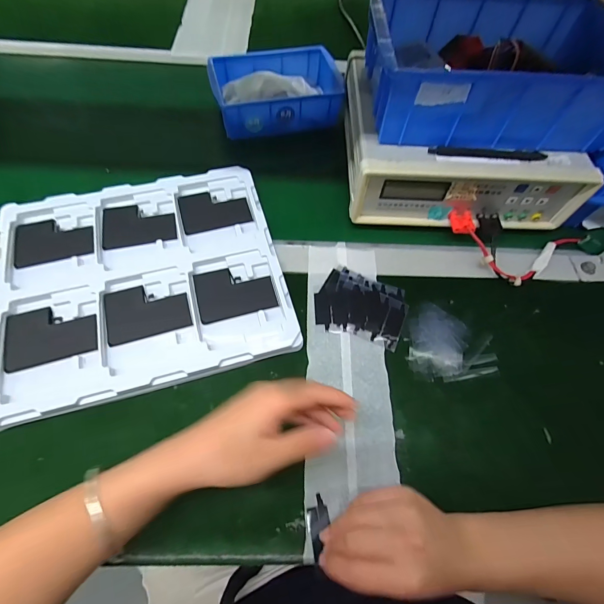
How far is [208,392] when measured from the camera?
35.3 centimetres

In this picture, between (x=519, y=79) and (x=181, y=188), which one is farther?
(x=181, y=188)

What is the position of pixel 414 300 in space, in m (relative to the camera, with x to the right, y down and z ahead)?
(0.141, -0.002, 0.419)

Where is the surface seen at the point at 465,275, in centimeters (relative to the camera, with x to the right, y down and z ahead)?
(20.9, -3.4, 43.1)

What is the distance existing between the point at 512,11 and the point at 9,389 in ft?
2.393

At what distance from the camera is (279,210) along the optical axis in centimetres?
70.5

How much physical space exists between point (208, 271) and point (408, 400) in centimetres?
27.5

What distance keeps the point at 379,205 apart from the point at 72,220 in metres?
0.395

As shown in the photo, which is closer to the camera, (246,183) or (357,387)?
(357,387)

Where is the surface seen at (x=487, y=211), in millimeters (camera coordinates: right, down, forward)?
(244, -119, 443)

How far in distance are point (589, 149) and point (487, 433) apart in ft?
1.152

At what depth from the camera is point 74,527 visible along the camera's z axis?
0.220 m

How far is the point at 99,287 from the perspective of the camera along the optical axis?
38.8cm

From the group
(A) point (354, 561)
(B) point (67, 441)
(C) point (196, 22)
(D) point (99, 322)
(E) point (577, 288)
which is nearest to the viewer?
(A) point (354, 561)

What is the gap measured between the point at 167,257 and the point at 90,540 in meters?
0.289

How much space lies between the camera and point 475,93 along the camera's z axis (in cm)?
34.5

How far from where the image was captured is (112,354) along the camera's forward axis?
0.359 m

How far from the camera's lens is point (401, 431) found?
1.140ft

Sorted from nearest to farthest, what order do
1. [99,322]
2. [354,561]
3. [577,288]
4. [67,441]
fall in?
[354,561], [67,441], [99,322], [577,288]

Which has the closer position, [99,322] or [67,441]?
[67,441]

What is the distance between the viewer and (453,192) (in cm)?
41.6

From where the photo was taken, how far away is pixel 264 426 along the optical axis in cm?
24.1

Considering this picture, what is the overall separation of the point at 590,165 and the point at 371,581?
482 mm
